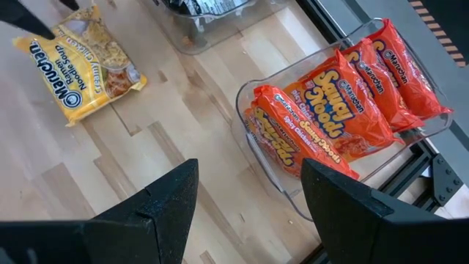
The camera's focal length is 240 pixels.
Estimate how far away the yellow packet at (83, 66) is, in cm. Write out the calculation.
Real size ≈ 12.3 cm
Opposite edges: (57, 25), (107, 103)
Size in the image = √((107 − 57)² + (103 − 25)²) = 93 px
Distance from the camera = focal length × real size / size in the image = 240 × 12.3 / 93 = 31.7 cm
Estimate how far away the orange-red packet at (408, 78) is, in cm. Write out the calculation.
Real size ≈ 12.7 cm
Opposite edges: (377, 32), (435, 116)
Size in the image = √((435 − 377)² + (116 − 32)²) = 102 px
Distance from the camera = focal length × real size / size in the image = 240 × 12.7 / 102 = 29.9 cm
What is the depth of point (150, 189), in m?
0.07
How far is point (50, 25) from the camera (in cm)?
34.2
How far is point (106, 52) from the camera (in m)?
0.31
